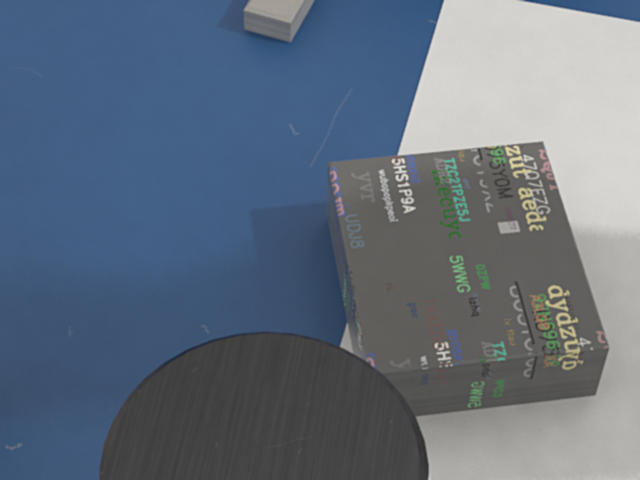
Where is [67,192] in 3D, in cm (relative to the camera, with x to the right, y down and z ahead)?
(-8.7, -1.6, 50.7)

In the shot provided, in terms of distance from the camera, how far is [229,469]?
0.962 feet

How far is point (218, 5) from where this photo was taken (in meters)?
0.567

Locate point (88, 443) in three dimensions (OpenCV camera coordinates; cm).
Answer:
(-7.0, 6.2, 44.5)

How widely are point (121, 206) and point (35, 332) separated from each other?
2.26 inches

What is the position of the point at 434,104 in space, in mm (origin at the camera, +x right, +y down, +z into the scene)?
(42, -49, 535)

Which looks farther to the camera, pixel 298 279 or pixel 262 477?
pixel 298 279

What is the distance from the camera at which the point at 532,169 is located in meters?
0.479

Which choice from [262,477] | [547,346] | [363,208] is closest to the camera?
[262,477]

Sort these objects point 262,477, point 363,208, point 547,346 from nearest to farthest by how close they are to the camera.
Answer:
point 262,477, point 547,346, point 363,208

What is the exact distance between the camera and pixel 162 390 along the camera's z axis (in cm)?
30.5

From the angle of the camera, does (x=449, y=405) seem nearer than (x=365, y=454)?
No

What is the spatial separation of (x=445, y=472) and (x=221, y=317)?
90 mm

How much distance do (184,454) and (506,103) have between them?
0.901 feet

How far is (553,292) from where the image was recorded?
448 mm

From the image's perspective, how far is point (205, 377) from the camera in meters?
0.307

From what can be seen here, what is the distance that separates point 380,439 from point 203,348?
0.141 ft

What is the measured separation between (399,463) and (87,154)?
0.838 feet

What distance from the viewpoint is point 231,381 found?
0.306 metres

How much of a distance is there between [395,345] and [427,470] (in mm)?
140

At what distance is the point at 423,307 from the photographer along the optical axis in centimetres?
44.4

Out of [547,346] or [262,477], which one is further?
[547,346]

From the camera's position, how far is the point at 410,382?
0.436 m
